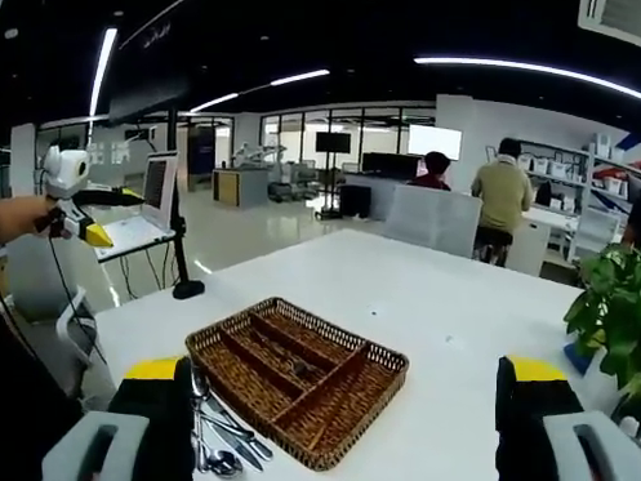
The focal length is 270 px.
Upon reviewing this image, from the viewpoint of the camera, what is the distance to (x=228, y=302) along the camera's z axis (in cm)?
69.2

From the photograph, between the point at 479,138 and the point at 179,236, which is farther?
the point at 479,138

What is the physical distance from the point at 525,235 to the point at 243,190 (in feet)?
15.820

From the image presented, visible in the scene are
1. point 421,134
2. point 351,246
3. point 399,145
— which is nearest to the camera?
point 351,246

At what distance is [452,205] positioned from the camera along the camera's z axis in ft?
3.813

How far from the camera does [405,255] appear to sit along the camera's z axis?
105.6 cm

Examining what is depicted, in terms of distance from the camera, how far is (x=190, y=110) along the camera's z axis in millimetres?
5631

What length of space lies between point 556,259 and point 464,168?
9.765ft

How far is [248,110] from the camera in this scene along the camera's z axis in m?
5.975

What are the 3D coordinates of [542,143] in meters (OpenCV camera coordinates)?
(3.961, -1.792, 3.479)

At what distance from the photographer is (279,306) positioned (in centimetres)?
63.5

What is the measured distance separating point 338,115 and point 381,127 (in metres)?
1.012

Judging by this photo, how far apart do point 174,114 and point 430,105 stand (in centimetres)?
556.4

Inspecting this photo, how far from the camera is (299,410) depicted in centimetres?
35.9

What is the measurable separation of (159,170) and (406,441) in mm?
993

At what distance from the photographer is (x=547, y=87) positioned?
281.7 centimetres

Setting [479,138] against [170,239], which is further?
[479,138]

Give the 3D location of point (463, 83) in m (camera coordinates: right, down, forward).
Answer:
(2.596, -2.957, 3.934)

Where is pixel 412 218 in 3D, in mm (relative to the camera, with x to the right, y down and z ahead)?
(442, -108, 1266)

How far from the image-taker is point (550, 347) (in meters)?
0.474

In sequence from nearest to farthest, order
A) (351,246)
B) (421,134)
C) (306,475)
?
(306,475), (351,246), (421,134)

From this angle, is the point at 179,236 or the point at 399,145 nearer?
the point at 179,236

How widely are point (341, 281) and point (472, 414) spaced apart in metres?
0.553
